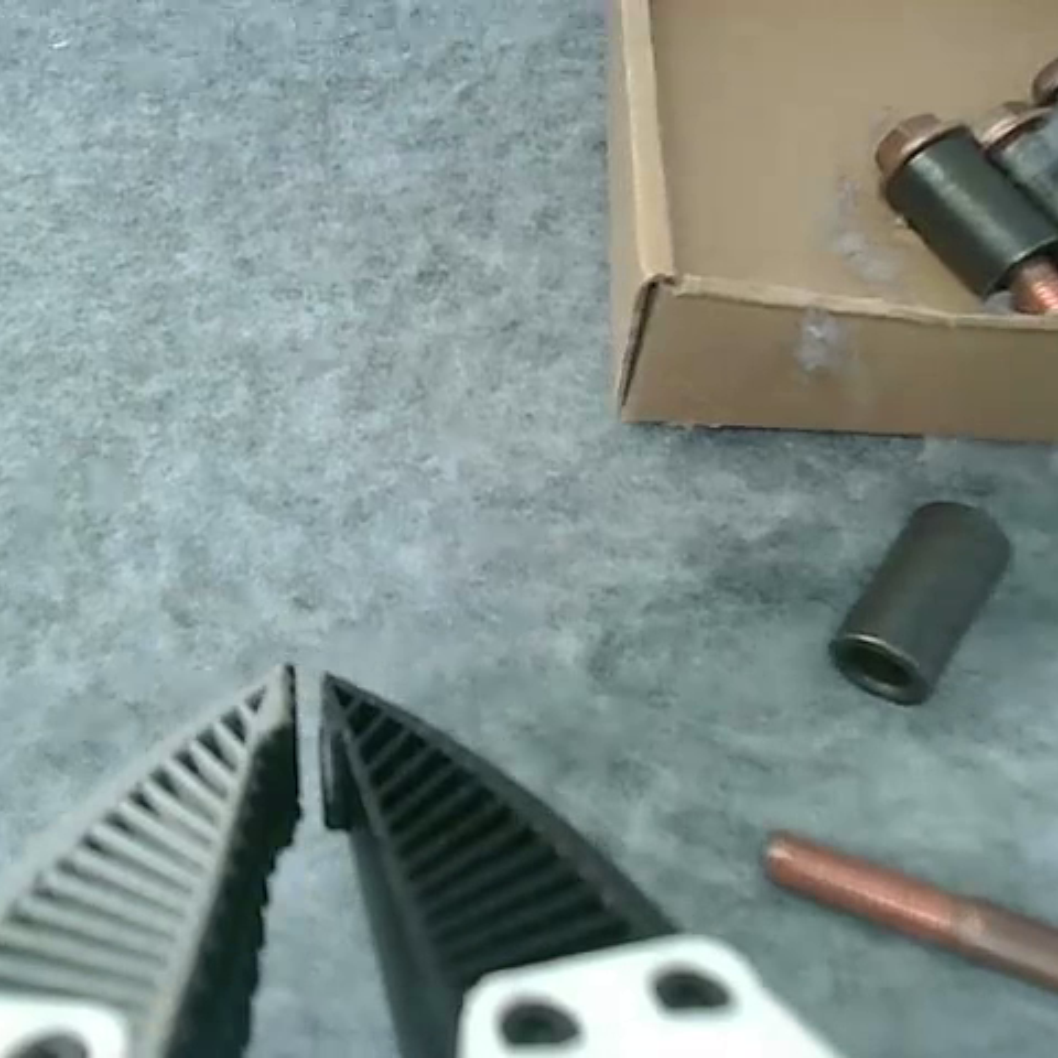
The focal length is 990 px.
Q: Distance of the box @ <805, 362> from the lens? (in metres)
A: 0.170
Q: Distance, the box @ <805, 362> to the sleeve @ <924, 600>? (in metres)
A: 0.044
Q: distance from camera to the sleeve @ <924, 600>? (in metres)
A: 0.163
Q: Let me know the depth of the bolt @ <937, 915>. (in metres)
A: 0.147
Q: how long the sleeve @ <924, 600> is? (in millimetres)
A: 37
